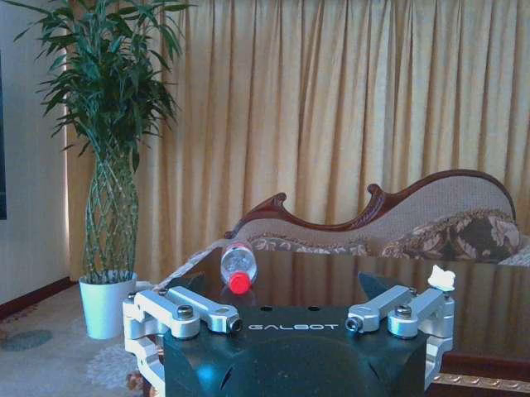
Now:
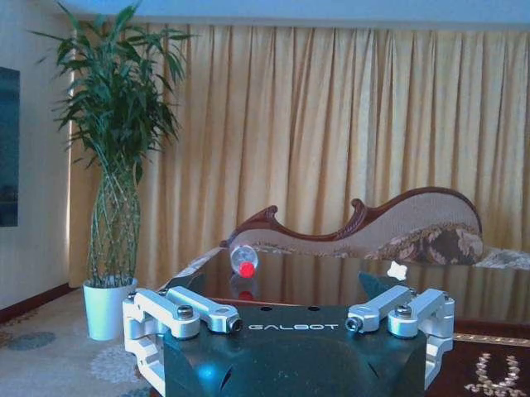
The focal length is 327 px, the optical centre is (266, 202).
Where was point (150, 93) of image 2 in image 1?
[144, 71]
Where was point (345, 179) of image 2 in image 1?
[360, 163]
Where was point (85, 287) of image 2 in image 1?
[81, 283]
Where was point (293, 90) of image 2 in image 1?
[302, 66]
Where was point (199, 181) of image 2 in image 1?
[203, 168]
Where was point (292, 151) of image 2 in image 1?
[302, 133]
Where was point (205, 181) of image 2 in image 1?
[209, 167]
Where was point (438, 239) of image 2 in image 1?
[468, 228]
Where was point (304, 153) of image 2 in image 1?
[314, 135]
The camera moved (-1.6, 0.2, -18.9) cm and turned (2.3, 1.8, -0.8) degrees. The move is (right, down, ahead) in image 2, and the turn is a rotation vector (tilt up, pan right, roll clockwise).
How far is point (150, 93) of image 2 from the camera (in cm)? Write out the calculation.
Match in image 1: (144, 71)
Lens distortion: small
Without the rotation = (144, 71) rotated by (-2.3, -1.8, 0.8) degrees = (136, 83)
Disparity in x = 136 - 150 = -14 px
Pixels from centre = 136 - 266 = -130 px
Depth = (focal length · move right - pixels from centre · move ahead) / disparity = (327 · (-1.6) - (-130) · (-18.9)) / (-14) = (-523.2 - 2457) / (-14) = -2980.2 / (-14) = 212.9 cm
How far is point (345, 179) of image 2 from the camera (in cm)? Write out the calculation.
Match in image 1: (360, 163)
Lens distortion: small
Without the rotation = (360, 163) rotated by (-2.3, -1.8, 0.8) degrees = (349, 178)
Disparity in x = 349 - 345 = 4 px, too small to triangulate
Depth by eye ≈ 265.1 cm
